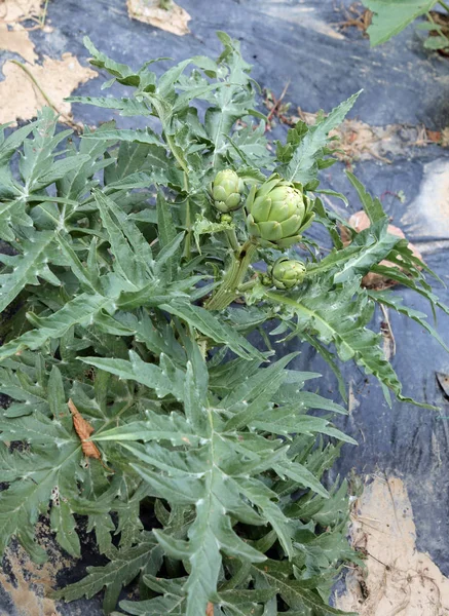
Depth to the small twig at [46, 95], please. Report lengths in cm. Round it. Answer in a sentence. The camera's distance to the small twig at [46, 95] comes out to 133 centimeters.
Is it the artichoke stem at [233, 277] or point [319, 52] that's farther from the camera? Answer in a sentence. Out of the artichoke stem at [233, 277] and point [319, 52], the one further from the camera is point [319, 52].
Depth check: is the dry brown leaf at [83, 432] in front of point [99, 17] from the camera's point of view? Yes.
What is the distance between the small twig at [46, 95] and the artichoke stem at [233, 277], measured point to point? Report lengths in cm. Round it. Answer in a sentence. Measured in 3D, the distance from the small twig at [46, 95] to the artichoke stem at [233, 277] is 56 centimeters.
Estimate how far from the lens point [21, 235] is. Report lengths in cm. Round it. Answer in a sentence. The range from the camera to point [21, 235] is 94 centimeters.
